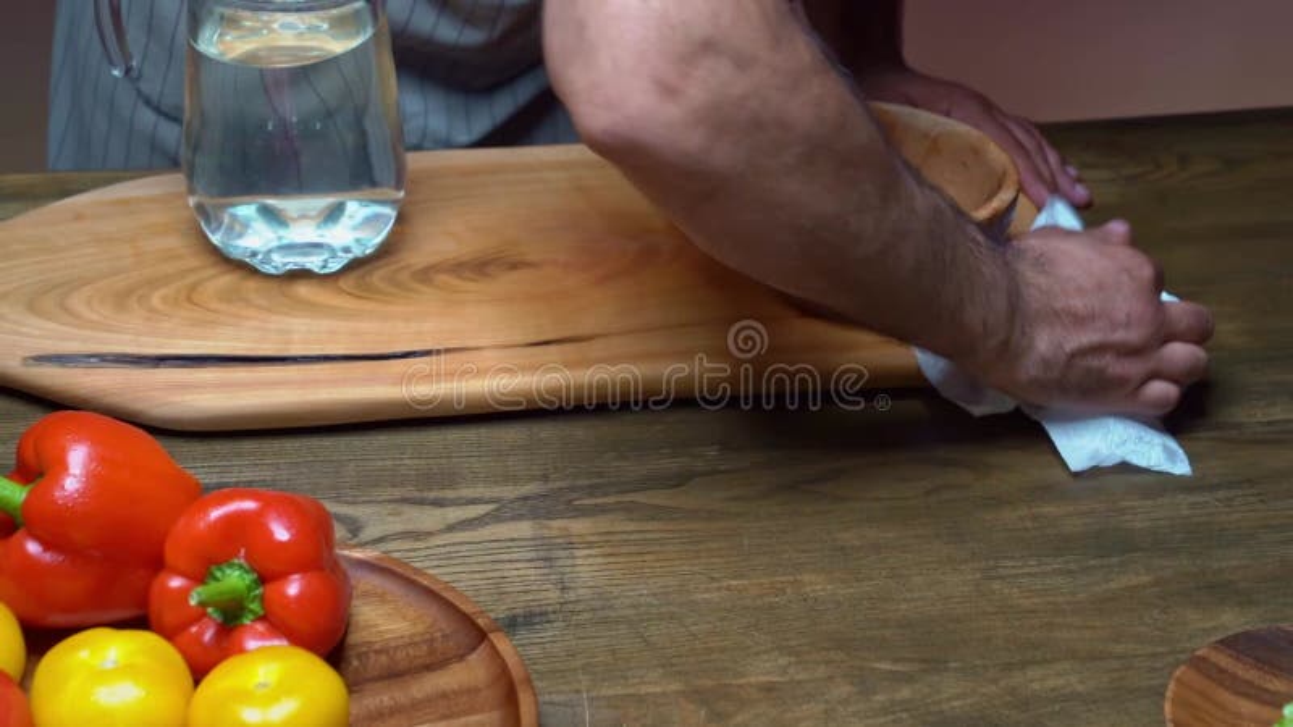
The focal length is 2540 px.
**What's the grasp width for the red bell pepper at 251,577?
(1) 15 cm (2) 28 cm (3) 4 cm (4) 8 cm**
4

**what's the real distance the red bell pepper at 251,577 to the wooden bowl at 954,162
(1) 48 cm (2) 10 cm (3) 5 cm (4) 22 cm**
1

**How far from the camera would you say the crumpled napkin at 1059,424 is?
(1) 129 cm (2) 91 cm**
1

